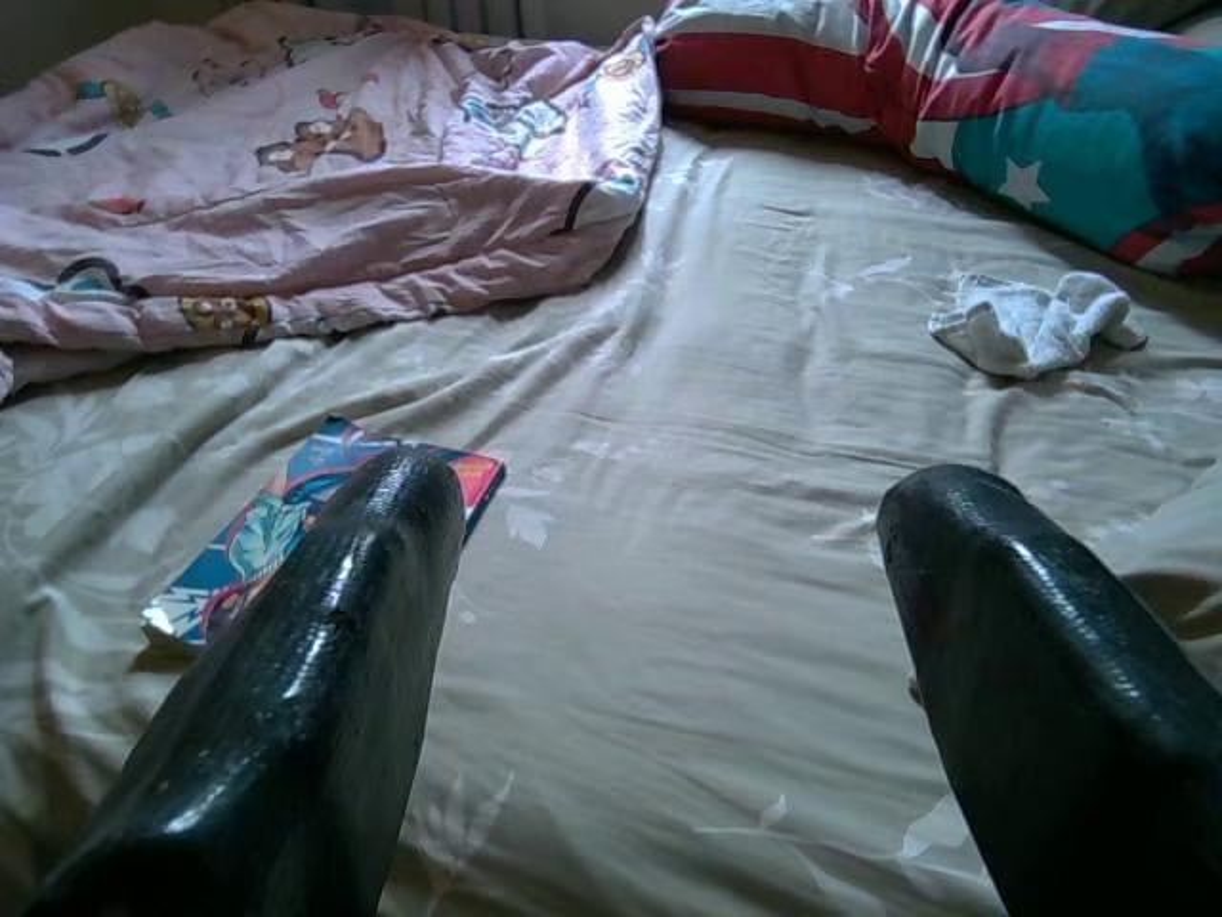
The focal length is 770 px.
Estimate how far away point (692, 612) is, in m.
0.474
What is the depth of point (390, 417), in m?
0.613
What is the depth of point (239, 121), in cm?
105.0
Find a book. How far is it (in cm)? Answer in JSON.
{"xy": [218, 583], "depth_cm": 47.3}
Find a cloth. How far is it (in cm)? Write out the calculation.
Pixel: (1012, 329)
Edges: (928, 329), (1135, 322)
Apparent span = √((1135 − 928)² + (329 − 322)²) = 207 px
True span ≈ 19.0 cm
Distance from the camera = focal length × true span / apparent span = 770 × 19.0 / 207 = 70.7 cm
